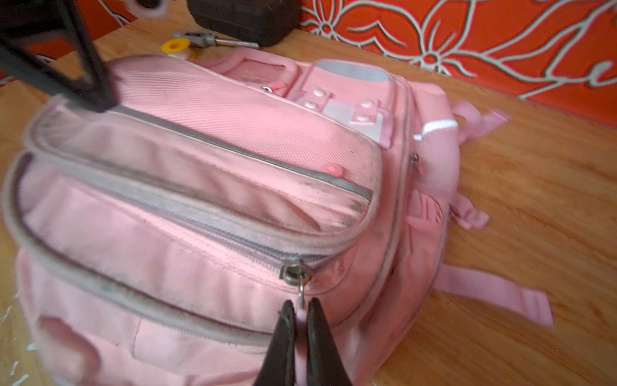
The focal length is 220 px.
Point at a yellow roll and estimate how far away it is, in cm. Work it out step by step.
Location: (175, 46)
Endpoints: (161, 48), (190, 48)
Apparent size = 190 - 161 = 29 px
Real size: about 5.8 cm
Distance from the camera = focal length * real size / apparent size = 220 * 5.8 / 29 = 44.0 cm
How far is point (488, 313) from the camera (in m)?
0.201
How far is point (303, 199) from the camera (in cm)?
13.3
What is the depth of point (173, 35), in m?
0.525
